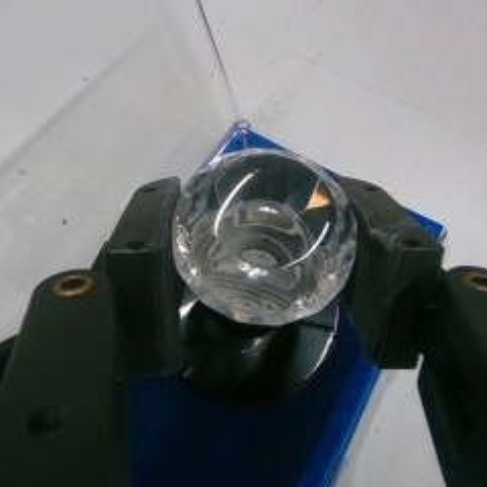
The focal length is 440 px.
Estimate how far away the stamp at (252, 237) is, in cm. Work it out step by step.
True span: about 3.5 cm
Edge pixels: (173, 237), (356, 237)
Apparent span = 356 - 173 = 183 px
Depth = focal length * true span / apparent span = 440 * 3.5 / 183 = 8.4 cm
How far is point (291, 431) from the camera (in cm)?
12.2
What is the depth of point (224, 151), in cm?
16.0
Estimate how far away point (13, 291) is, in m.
0.151
